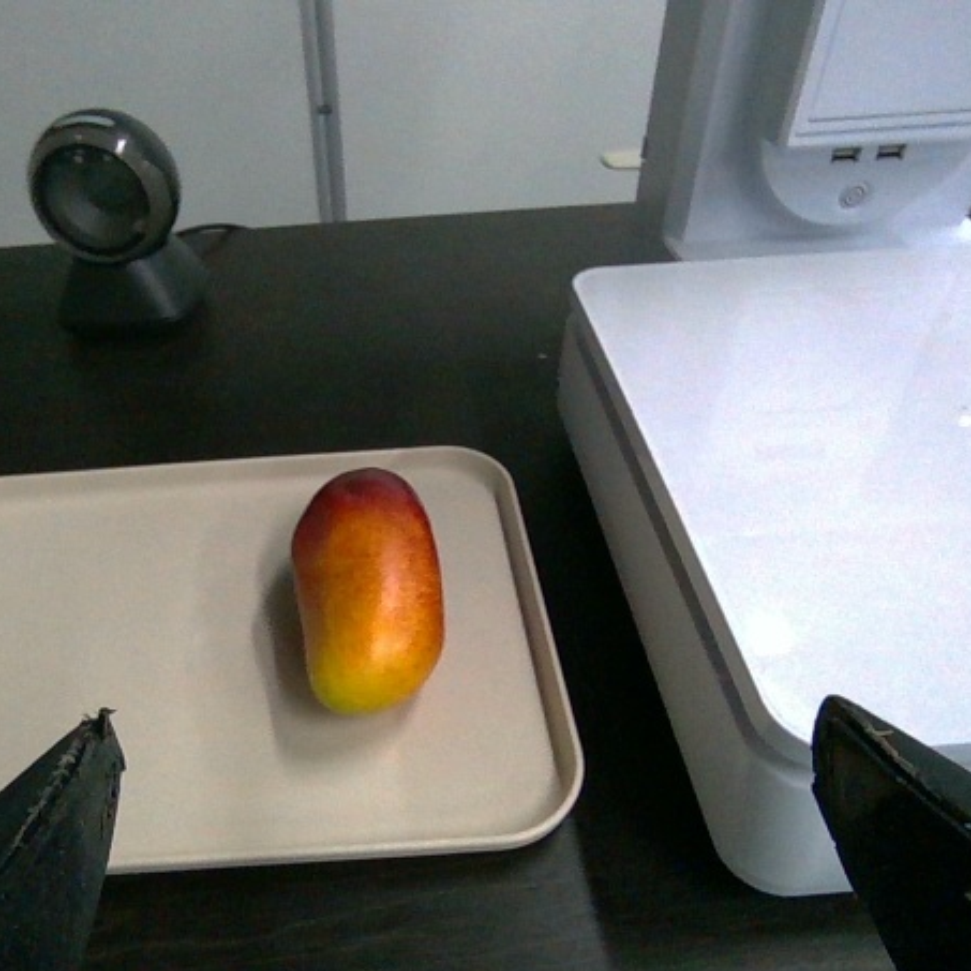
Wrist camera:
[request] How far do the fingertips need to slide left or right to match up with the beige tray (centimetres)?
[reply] Estimate: 16.8 centimeters left.
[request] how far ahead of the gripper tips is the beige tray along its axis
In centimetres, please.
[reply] It's 25.3 centimeters.
